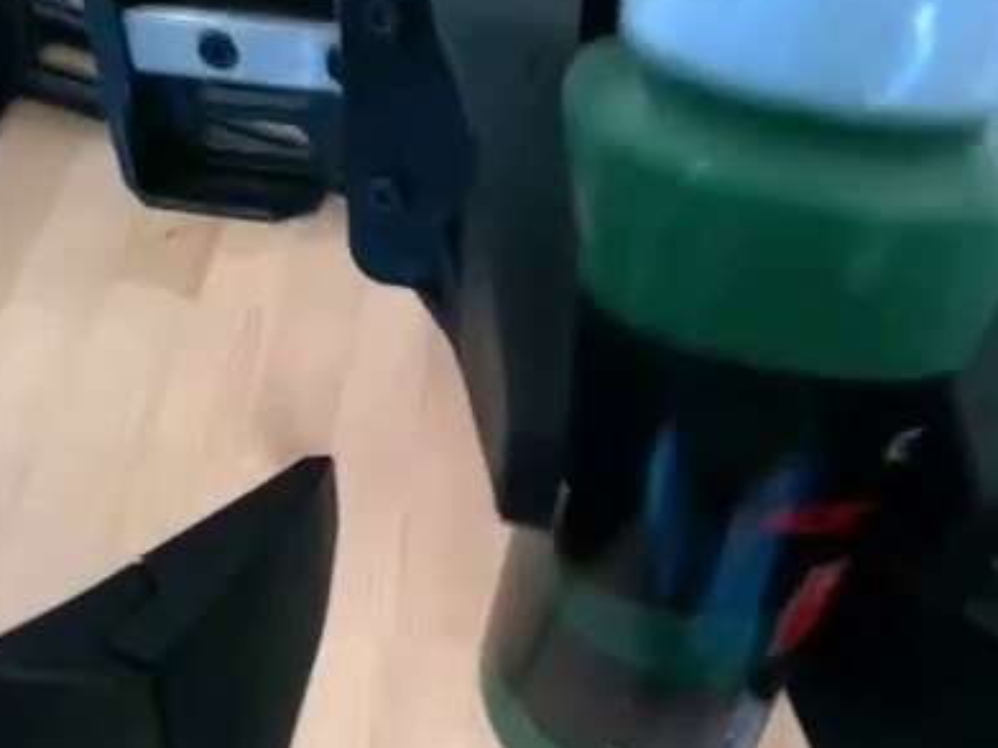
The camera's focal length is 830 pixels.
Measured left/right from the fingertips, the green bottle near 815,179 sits 12 mm to the right.
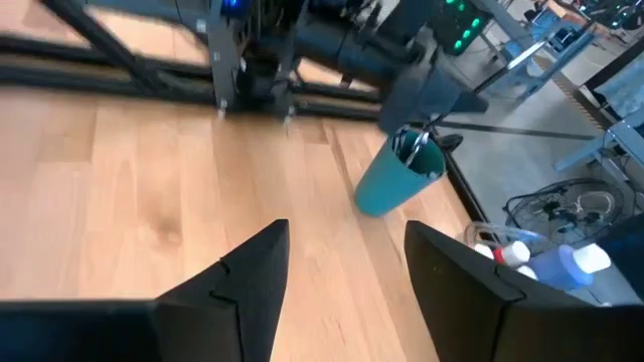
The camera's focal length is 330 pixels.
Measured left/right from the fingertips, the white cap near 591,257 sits 296 mm to the right.
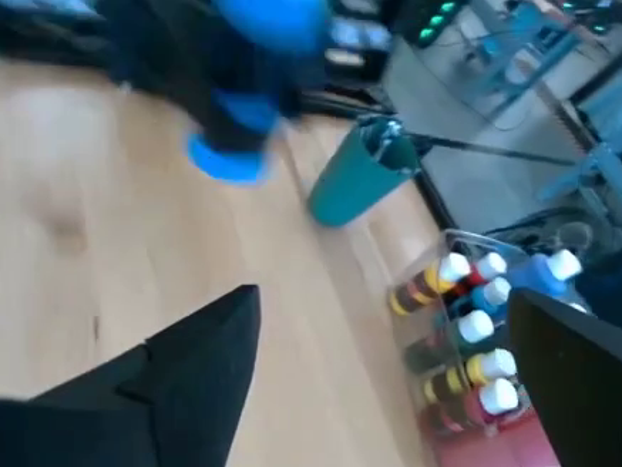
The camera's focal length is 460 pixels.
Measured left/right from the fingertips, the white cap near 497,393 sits 125 mm to the right.
